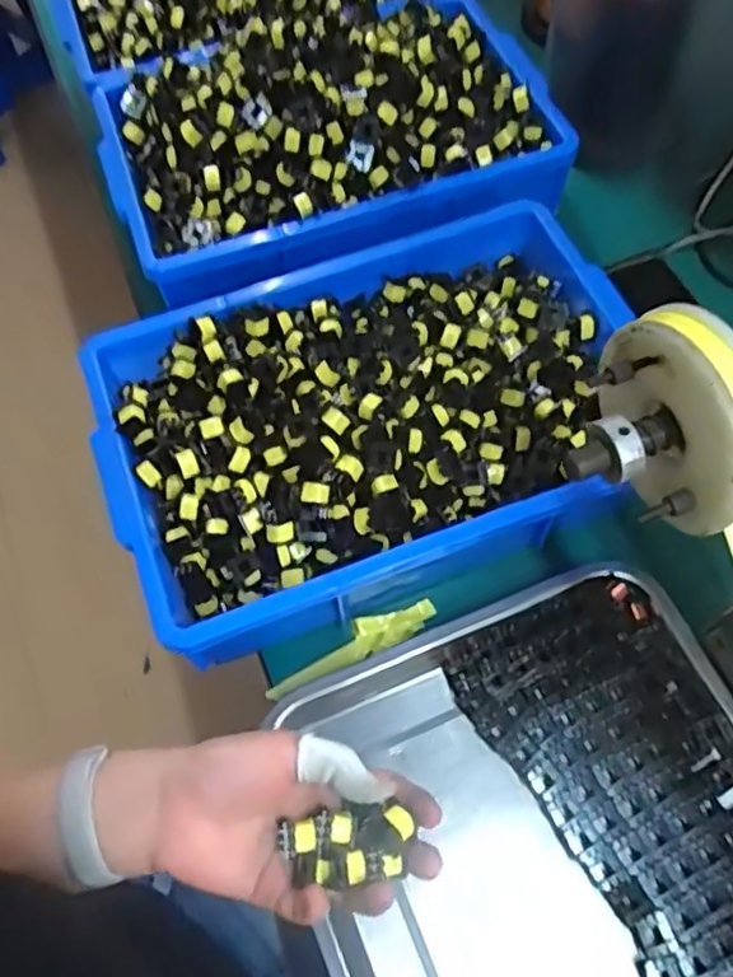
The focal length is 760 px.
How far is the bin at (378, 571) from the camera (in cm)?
54.1
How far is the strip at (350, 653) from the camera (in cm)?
52.2
